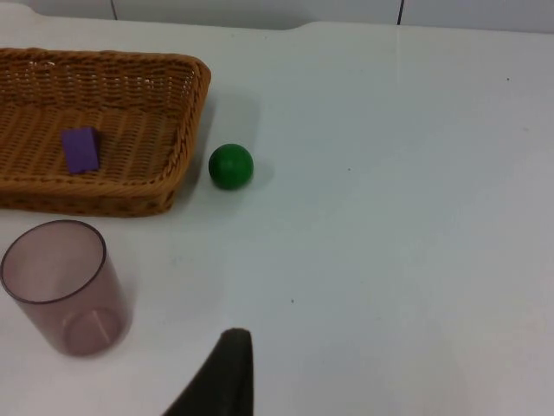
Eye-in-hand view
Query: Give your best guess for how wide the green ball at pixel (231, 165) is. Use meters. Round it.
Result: About 0.04 m across.
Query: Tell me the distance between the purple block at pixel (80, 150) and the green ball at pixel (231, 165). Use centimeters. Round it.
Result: That's roughly 15 cm.
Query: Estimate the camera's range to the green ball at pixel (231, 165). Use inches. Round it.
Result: Looks like 20 in.
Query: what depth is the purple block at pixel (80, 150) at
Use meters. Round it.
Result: Roughly 0.52 m.
